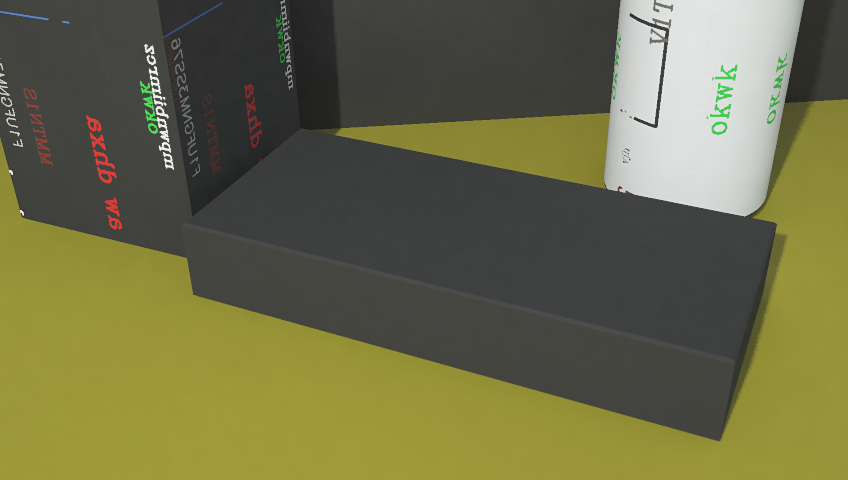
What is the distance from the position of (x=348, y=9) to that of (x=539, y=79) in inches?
3.06

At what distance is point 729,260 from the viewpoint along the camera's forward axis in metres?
0.262

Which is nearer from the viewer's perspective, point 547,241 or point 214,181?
point 547,241

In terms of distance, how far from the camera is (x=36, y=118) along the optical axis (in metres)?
0.307

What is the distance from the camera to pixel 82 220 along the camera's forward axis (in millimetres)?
322

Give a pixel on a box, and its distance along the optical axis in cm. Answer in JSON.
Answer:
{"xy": [494, 273], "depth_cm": 25.9}

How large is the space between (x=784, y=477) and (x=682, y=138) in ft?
0.361

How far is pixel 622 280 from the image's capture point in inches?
10.05

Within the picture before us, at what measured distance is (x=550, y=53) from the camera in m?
0.379

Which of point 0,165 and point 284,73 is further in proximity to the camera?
point 0,165

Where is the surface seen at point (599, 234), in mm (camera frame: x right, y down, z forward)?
(48, -2, 274)

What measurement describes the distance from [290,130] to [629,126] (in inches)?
4.53

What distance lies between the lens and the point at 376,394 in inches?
10.17

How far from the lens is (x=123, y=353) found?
27.4cm

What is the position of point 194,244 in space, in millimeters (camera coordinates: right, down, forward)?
(-65, 1, 284)

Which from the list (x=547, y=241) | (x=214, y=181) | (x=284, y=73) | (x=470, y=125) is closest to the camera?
(x=547, y=241)

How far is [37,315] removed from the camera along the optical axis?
0.289m

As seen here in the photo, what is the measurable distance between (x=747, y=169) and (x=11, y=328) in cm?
22.2
